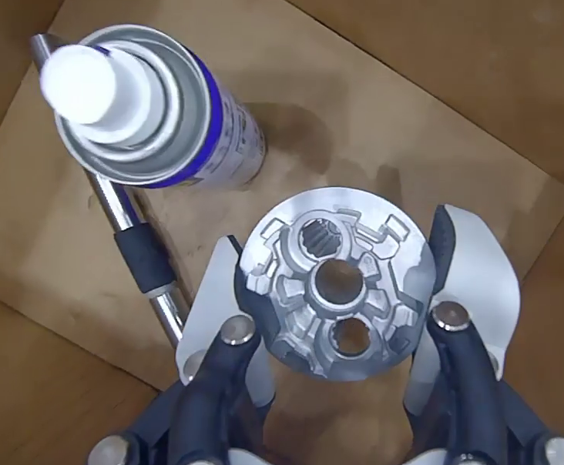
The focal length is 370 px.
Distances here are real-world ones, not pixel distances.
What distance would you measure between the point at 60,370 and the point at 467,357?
21.7 centimetres

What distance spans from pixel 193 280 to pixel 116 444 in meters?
0.14

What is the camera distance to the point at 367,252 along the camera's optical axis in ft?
0.40

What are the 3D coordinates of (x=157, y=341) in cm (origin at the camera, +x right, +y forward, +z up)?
(-6.8, 22.9, -6.1)

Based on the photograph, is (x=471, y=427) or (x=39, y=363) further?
(x=39, y=363)

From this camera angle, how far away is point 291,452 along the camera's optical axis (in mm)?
227

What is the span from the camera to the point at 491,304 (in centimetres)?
8.4

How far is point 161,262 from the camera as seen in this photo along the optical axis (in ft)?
0.69

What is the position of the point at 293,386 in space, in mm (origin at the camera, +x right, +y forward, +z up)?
(7, 223, -90)

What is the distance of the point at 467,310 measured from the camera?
0.262ft

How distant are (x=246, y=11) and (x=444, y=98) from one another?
0.390 ft

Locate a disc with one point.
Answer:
(334, 294)

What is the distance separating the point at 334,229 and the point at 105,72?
2.95 inches

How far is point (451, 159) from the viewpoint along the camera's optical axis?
0.20m

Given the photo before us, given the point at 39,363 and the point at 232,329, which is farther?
the point at 39,363

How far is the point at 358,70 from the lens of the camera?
199 millimetres

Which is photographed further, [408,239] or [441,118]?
[441,118]

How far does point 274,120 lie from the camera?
20.8 centimetres
